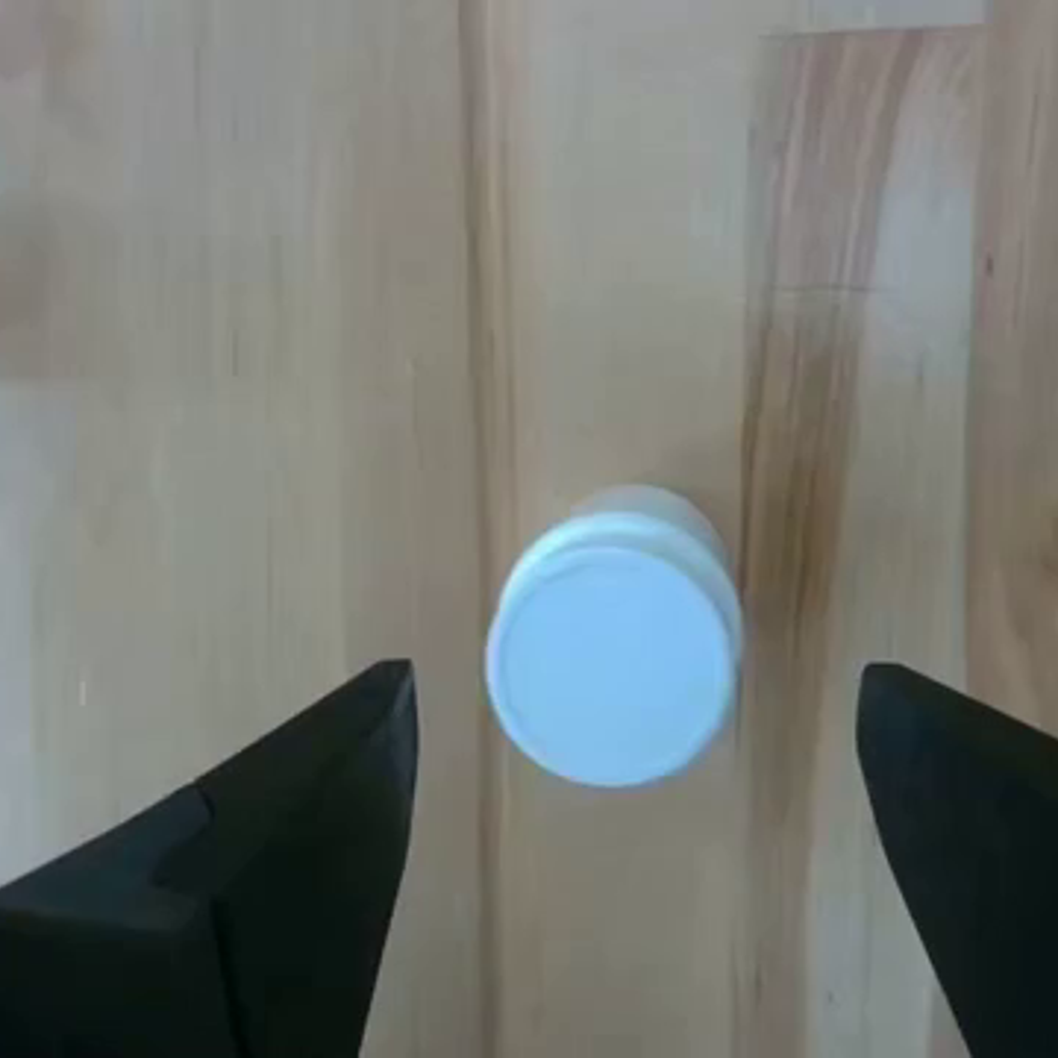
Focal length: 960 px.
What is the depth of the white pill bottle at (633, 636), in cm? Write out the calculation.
True span ~ 3.6 cm
Edges: (489, 636), (742, 636)
Apparent span = 742 - 489 = 253 px
Depth = focal length * true span / apparent span = 960 * 3.6 / 253 = 13.7 cm
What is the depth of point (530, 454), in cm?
20.4
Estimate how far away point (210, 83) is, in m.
0.20
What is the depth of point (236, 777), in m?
0.07
